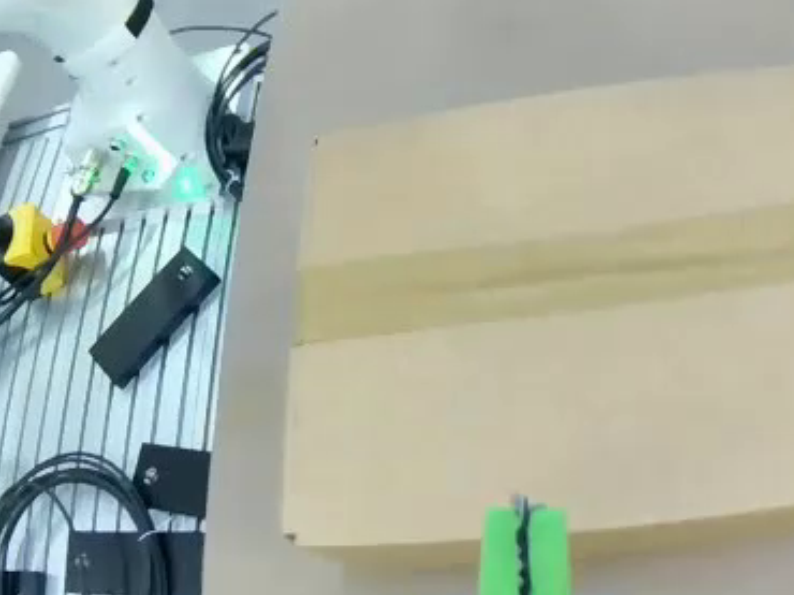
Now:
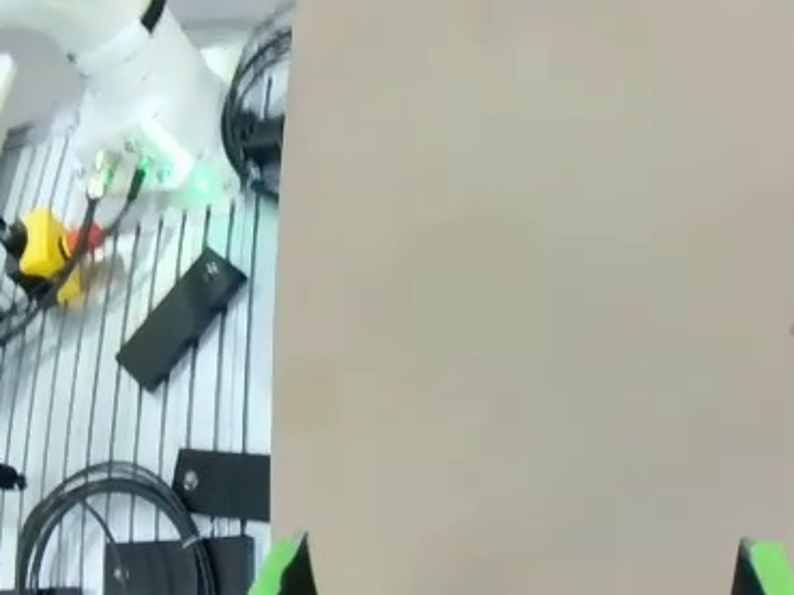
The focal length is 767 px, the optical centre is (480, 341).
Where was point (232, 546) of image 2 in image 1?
[187, 542]
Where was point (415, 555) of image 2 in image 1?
[337, 564]
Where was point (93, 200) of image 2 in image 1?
[78, 197]
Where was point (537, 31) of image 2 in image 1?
[506, 45]
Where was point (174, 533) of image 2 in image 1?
[132, 526]
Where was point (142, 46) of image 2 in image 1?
[128, 50]
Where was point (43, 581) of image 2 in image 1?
[10, 564]
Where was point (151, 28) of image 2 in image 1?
[137, 33]
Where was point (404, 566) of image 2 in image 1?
[326, 573]
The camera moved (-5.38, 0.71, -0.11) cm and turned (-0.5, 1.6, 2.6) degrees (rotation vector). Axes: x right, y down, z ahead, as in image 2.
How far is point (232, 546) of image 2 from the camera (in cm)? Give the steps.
Same point in image 1: (187, 542)
Lens distortion: too large to triangulate
Estimated depth: about 61.2 cm
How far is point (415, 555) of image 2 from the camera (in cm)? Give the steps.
Same point in image 1: (337, 564)
Lens distortion: too large to triangulate
Estimated depth: about 44.9 cm
